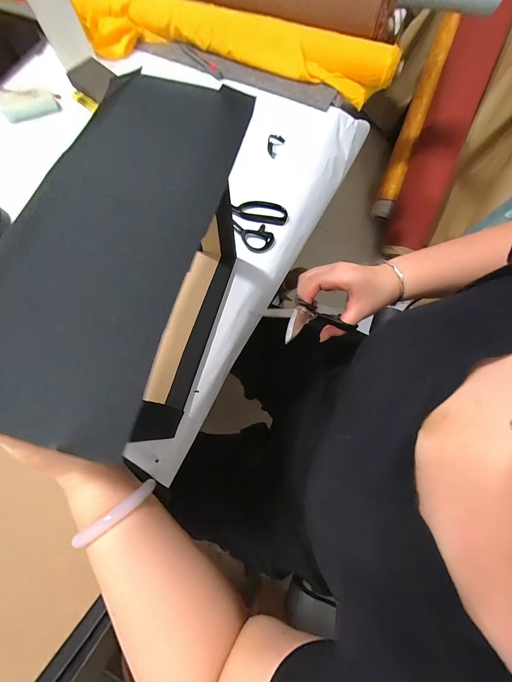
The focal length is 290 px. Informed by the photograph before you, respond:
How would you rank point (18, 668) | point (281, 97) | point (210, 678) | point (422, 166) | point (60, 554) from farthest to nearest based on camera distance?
1. point (422, 166)
2. point (281, 97)
3. point (60, 554)
4. point (18, 668)
5. point (210, 678)

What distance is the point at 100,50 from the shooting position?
0.629 m

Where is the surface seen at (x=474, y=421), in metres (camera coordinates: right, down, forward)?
(0.149, 0.055, 0.196)

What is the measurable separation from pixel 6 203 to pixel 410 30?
146.4cm

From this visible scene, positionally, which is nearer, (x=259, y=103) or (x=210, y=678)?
(x=210, y=678)

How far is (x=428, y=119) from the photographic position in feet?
4.044

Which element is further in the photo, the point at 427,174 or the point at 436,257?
the point at 427,174

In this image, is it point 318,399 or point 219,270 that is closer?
point 219,270

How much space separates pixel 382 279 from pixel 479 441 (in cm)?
25.0

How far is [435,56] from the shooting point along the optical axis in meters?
1.191

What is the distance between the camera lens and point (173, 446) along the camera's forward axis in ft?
1.320

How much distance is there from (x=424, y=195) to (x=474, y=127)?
0.315 meters

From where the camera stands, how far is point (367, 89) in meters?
0.594

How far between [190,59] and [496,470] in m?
0.870

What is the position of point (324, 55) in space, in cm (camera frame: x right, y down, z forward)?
(13.7, -56.9, 57.2)

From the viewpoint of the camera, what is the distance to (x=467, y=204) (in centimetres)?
133.1

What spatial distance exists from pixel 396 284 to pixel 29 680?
642 millimetres

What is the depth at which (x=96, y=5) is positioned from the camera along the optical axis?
63.5 cm

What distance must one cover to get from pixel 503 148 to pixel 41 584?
1900 millimetres

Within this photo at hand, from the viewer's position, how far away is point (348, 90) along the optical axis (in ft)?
1.977

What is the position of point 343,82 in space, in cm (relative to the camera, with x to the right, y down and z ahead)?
(18.0, -53.4, 59.4)

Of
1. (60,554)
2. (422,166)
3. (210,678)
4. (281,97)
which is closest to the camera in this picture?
(210,678)

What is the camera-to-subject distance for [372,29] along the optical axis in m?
0.543
